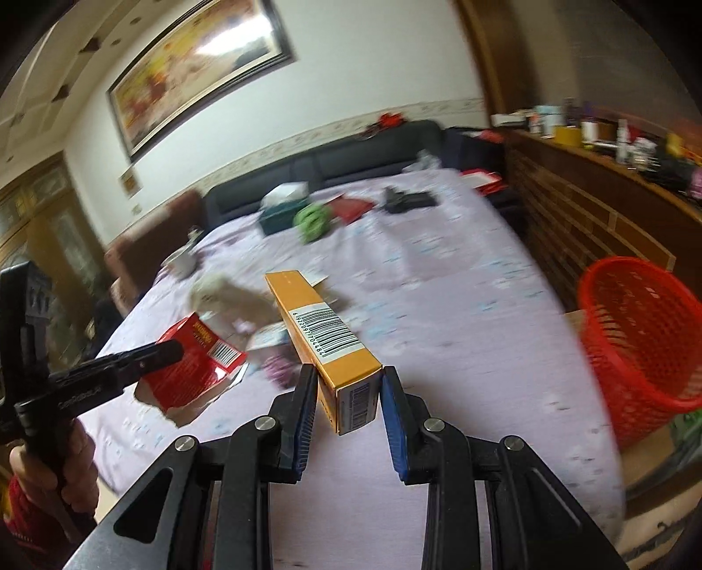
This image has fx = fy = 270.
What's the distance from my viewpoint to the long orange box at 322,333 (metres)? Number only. 0.124
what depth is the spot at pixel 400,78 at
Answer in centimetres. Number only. 124.7
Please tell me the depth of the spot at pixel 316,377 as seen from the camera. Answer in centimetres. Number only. 11.0
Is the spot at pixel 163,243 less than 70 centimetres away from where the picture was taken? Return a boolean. False
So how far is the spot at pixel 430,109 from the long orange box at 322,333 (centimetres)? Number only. 182.6
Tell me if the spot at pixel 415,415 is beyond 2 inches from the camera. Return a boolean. True
